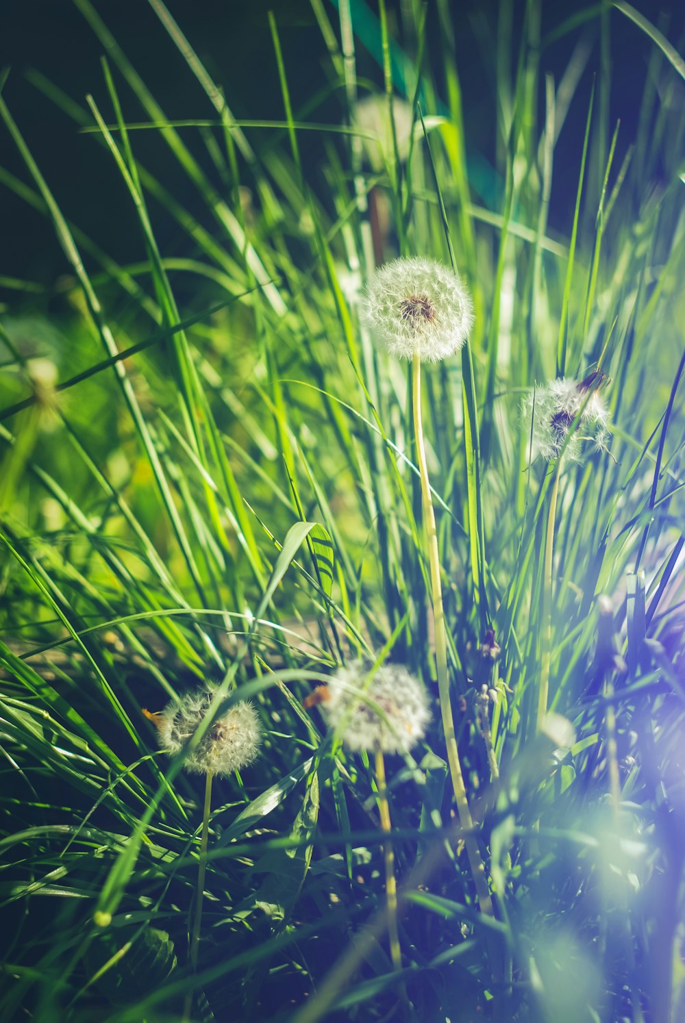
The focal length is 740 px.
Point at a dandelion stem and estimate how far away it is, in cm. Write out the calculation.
Position in the image: (440, 654)
Endpoints: (416, 355), (481, 911)
Apparent span = sqrt((481 - 416)**2 + (911 - 355)**2) = 560 px
True span ~ 19.7 cm
Depth = focal length * true span / apparent span = 740 * 19.7 / 560 = 26.0 cm
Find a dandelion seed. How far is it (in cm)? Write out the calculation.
Position in the image: (418, 309)
Endpoints: (368, 281), (466, 335)
Apparent span = sqrt((466 - 368)**2 + (335 - 281)**2) = 112 px
True span ~ 4.3 cm
Depth = focal length * true span / apparent span = 740 * 4.3 / 112 = 28.4 cm
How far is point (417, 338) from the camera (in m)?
0.279
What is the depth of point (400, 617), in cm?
36.0
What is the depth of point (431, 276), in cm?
29.5
